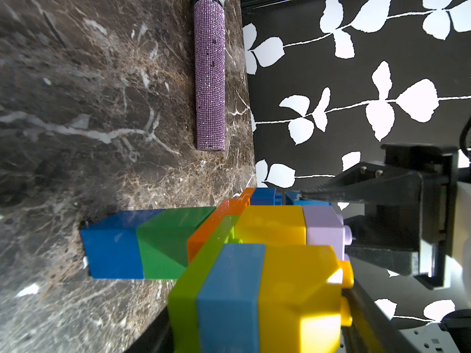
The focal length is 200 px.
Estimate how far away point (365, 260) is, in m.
0.150
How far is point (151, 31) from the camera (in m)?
0.197
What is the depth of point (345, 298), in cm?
7.9
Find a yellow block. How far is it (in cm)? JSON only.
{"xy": [267, 224], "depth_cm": 10.6}
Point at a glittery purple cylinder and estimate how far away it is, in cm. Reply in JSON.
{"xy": [214, 59], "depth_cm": 25.8}
